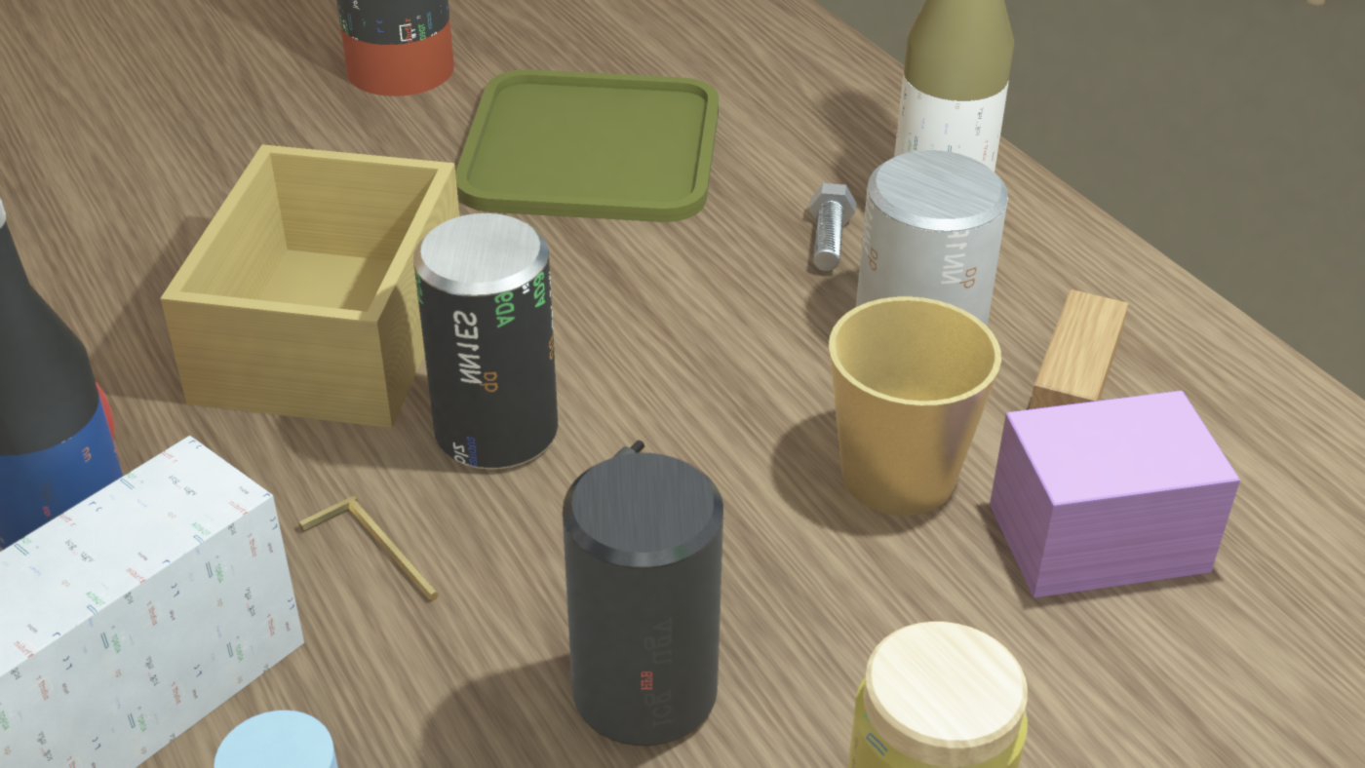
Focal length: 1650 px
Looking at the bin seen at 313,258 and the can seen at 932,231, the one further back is the bin.
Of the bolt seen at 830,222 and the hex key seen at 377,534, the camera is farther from the bolt.
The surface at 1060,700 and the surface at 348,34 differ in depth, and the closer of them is the surface at 1060,700.
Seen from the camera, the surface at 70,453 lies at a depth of 0.713 m.
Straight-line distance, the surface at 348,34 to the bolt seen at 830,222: 0.373 m.
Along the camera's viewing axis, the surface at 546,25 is 1.228 m out.
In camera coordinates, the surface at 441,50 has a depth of 1.148 m.
